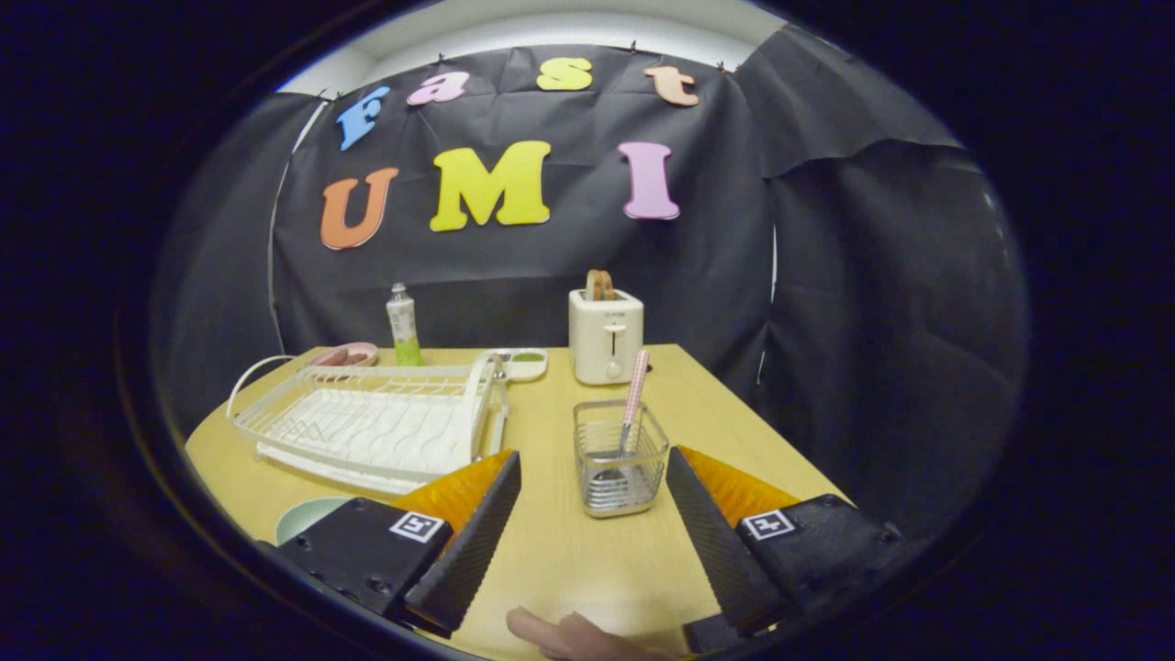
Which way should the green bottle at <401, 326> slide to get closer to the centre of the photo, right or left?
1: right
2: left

1

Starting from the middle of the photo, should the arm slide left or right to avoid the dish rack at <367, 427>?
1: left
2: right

2

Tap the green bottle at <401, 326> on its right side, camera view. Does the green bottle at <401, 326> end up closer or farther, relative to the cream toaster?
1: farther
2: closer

1

